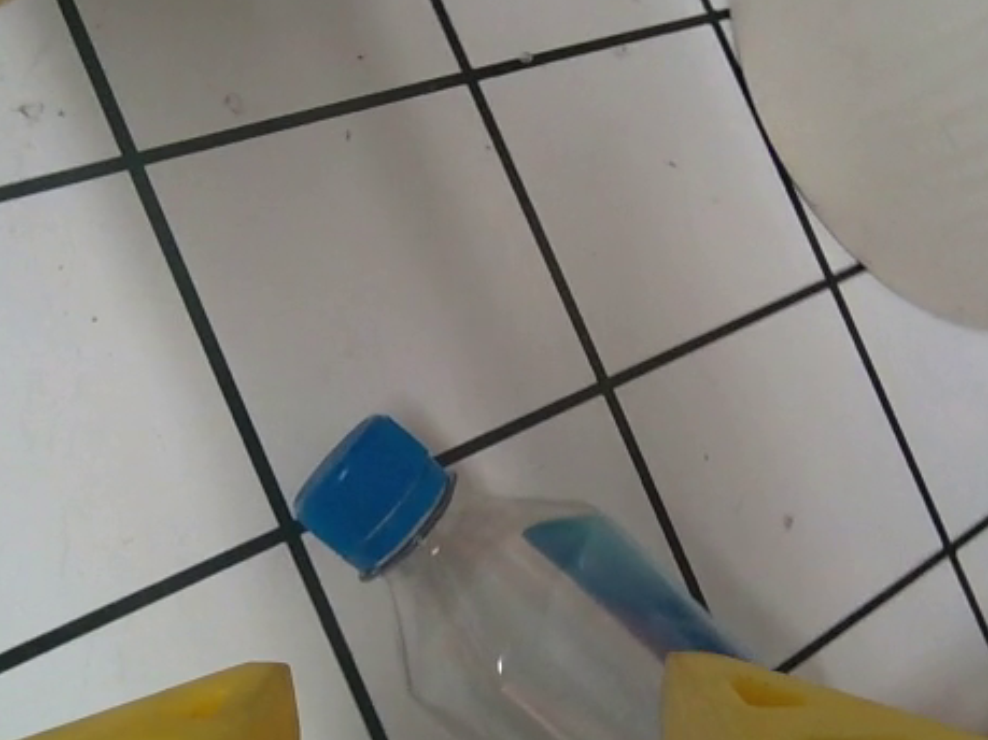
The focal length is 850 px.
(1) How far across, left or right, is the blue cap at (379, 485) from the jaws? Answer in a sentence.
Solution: For the fingers to line up with the blue cap at (379, 485), the hand should shift 1.8 cm to the left.
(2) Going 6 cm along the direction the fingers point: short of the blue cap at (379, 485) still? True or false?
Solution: true
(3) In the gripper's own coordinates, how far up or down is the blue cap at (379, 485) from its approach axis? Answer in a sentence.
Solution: In the gripper frame, the vertical correction needed to align with the blue cap at (379, 485) is 2.4 cm down.
